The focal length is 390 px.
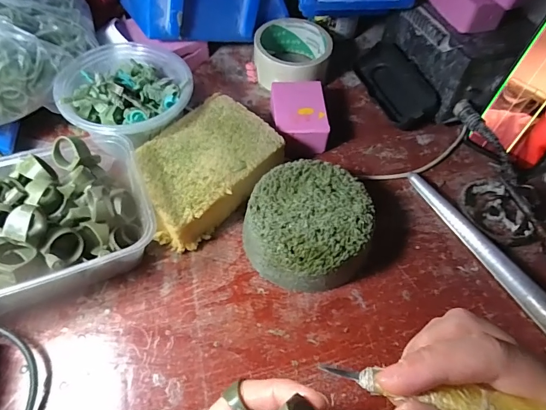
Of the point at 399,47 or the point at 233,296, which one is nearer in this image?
the point at 233,296

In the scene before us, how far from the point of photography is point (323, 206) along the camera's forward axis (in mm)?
310

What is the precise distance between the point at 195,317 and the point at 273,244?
0.274 feet

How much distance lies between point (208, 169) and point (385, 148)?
0.628 ft

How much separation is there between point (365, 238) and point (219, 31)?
0.286 m

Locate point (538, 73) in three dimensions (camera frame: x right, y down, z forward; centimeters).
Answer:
(24.0, -11.8, 34.6)

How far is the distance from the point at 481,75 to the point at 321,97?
0.154 metres

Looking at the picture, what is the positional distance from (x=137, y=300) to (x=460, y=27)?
0.389 meters

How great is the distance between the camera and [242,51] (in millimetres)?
486

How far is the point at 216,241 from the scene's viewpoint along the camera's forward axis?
0.338 metres

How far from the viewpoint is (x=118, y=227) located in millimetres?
303

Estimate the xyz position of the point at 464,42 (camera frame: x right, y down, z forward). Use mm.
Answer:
(182, -154, 365)

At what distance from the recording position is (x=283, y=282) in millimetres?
310

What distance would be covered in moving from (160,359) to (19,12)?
0.318 meters

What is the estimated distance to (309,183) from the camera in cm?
32.1

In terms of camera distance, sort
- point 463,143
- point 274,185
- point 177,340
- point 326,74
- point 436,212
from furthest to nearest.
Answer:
1. point 326,74
2. point 463,143
3. point 436,212
4. point 274,185
5. point 177,340

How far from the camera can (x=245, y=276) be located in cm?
32.3

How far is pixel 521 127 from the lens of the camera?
0.372 meters

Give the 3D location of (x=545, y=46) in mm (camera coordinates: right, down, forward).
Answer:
(239, -138, 335)

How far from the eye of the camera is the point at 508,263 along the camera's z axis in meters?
0.320

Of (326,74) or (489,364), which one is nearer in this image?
(489,364)

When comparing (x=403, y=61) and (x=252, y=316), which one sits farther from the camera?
(x=403, y=61)

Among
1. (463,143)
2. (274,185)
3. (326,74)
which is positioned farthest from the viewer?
(326,74)
